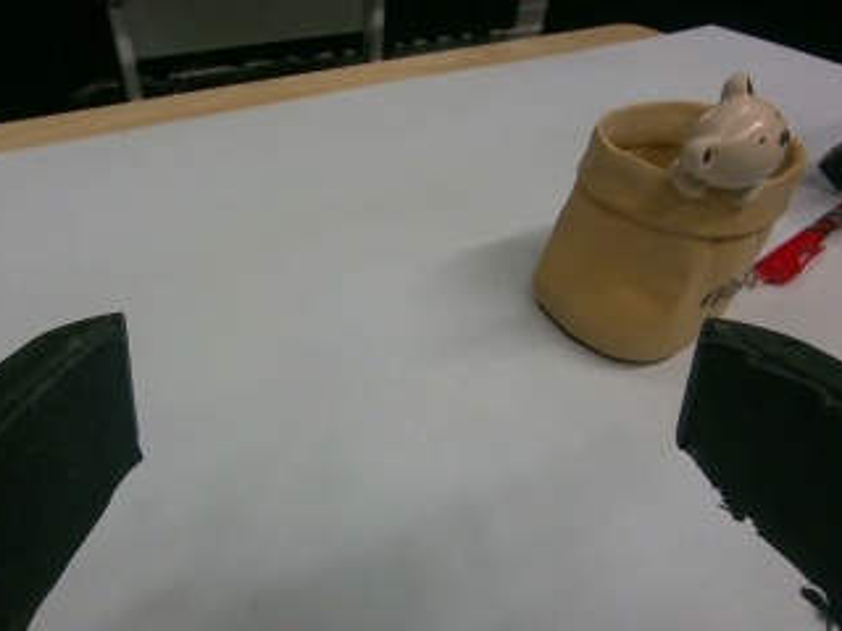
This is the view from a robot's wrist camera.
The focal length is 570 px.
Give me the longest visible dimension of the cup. roughly 10.5 centimetres
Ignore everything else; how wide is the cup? roughly 7.1 centimetres
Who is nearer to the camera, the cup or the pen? the cup
